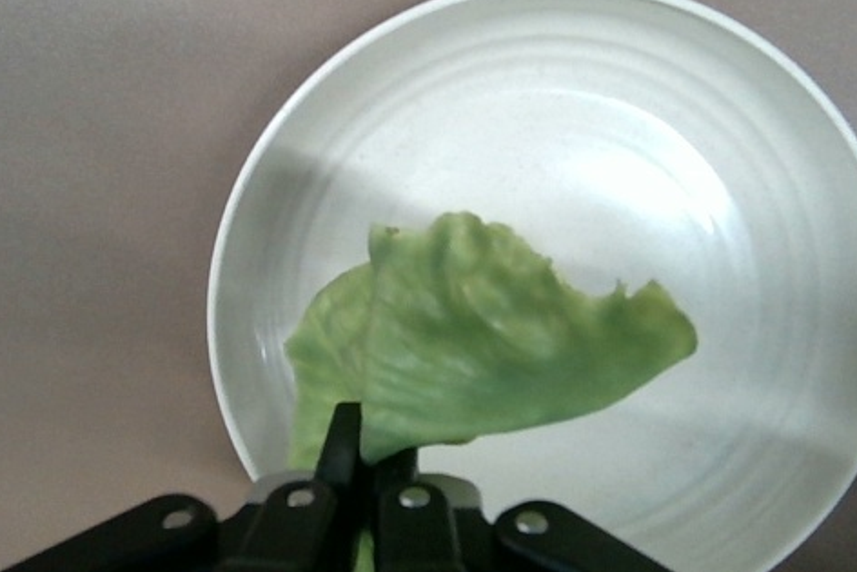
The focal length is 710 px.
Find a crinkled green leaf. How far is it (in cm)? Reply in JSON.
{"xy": [487, 345], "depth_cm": 13.9}
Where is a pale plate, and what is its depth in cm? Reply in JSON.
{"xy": [741, 175], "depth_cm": 20.9}
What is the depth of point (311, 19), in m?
0.22
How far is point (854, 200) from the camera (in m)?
0.20
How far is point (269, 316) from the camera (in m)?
0.22
